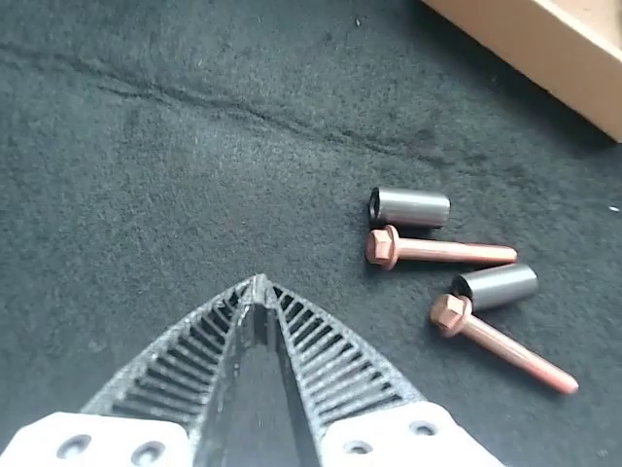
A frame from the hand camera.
- range to the point at (613, 230): 23.6 cm
- the point at (90, 343)-to-point at (283, 24) depth gap: 9.0 cm
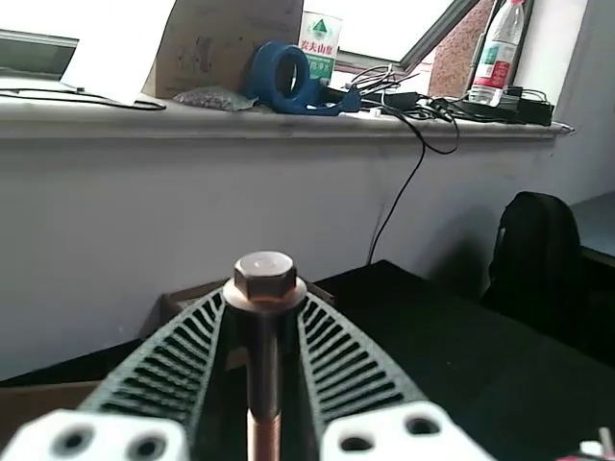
- range to the point at (62, 316): 58.1 cm
- the point at (143, 408)-to-point at (37, 185) depth gap: 42.9 cm
